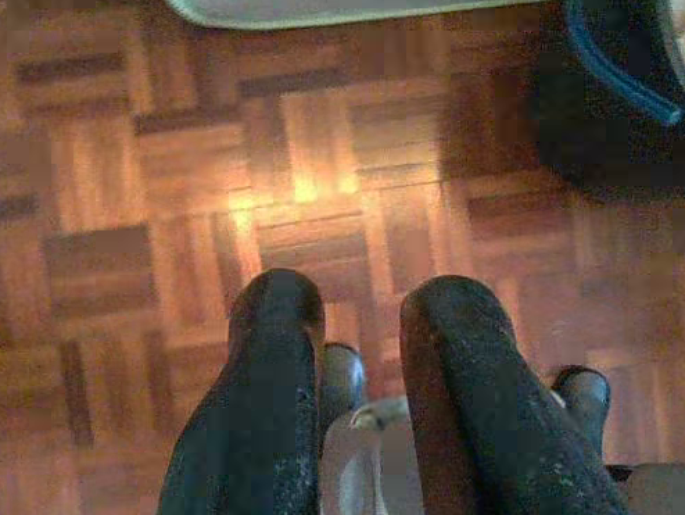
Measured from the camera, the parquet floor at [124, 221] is 63.4 centimetres away.
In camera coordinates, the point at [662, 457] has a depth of 67.9 centimetres.
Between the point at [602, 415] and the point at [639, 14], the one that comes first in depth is the point at [639, 14].
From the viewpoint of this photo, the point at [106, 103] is 63.3 centimetres away.
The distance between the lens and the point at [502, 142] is 66.4 centimetres.
